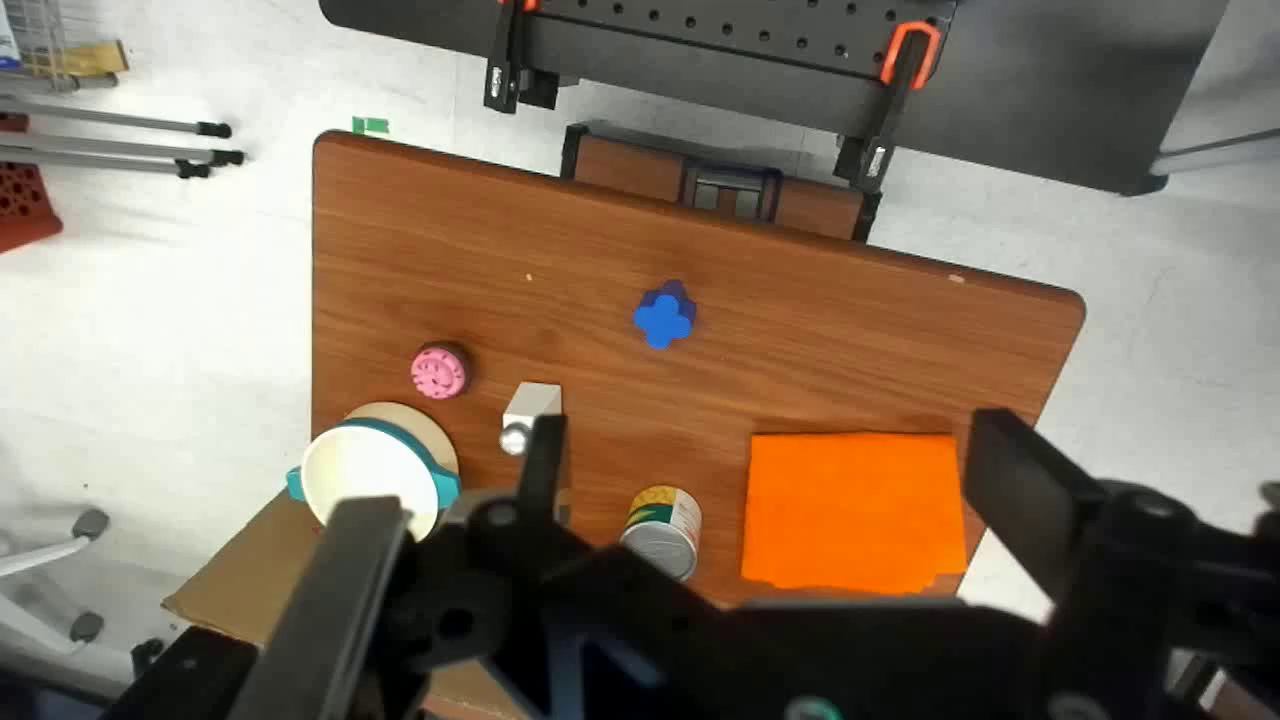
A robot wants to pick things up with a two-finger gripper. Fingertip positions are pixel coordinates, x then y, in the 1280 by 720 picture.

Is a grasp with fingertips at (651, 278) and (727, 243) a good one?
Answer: No

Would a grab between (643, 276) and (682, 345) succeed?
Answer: Yes

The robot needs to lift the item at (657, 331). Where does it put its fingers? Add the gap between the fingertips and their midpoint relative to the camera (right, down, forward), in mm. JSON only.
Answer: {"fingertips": [[618, 326], [719, 288]], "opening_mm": 85, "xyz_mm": [21, -41, 560]}

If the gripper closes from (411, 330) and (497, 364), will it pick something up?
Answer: Yes

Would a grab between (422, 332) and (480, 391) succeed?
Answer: Yes

